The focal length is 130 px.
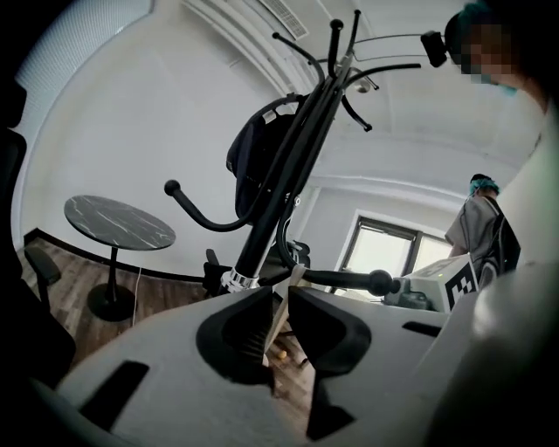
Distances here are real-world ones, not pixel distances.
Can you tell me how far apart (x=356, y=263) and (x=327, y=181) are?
128.8 cm

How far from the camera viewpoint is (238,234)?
5.600 ft

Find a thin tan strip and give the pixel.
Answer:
[282, 312]

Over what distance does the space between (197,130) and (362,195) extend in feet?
7.358

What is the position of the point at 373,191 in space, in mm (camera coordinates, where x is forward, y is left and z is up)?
(1424, -1167, 390)

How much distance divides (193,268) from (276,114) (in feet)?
5.522

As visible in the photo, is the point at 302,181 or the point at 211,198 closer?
the point at 302,181

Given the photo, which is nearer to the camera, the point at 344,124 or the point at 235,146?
the point at 235,146

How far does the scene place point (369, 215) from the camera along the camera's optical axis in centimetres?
166.5

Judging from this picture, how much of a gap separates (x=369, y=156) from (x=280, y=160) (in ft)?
7.549

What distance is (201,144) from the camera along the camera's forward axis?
114.1 cm

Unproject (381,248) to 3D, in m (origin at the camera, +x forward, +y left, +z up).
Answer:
(1.610, -1.459, -0.370)

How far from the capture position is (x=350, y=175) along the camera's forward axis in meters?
1.478

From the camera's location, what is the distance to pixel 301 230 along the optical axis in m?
2.001

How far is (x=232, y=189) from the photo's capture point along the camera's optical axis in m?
1.521

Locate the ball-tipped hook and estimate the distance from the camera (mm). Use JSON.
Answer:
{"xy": [349, 280], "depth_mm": 106}

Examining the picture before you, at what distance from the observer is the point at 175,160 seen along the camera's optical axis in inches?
39.77

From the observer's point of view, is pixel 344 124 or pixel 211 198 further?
pixel 344 124

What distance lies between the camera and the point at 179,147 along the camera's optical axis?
1.001 meters
